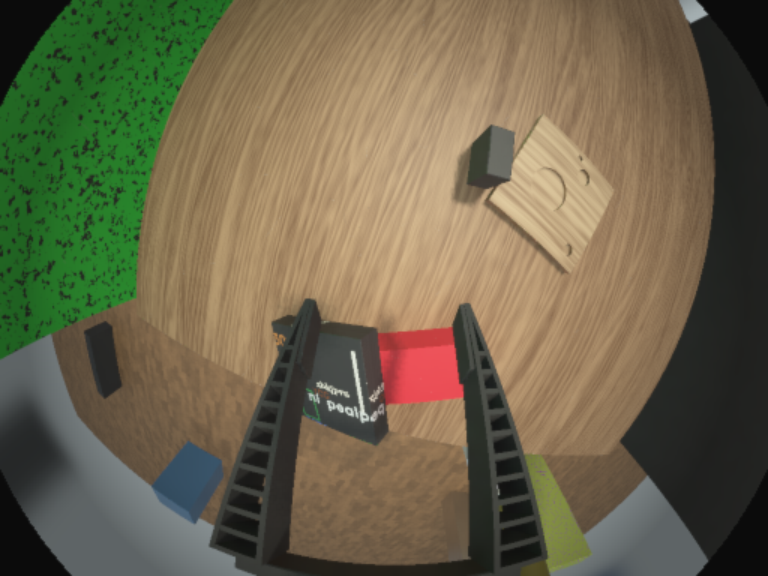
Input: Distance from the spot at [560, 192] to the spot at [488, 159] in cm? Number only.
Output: 11
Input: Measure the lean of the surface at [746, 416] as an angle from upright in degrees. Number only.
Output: 0
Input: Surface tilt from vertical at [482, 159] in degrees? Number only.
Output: 1
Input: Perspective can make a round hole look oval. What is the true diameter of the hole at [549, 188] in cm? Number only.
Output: 4
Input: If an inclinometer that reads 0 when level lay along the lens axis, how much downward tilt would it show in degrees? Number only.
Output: 77
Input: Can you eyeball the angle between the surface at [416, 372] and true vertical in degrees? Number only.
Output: 90
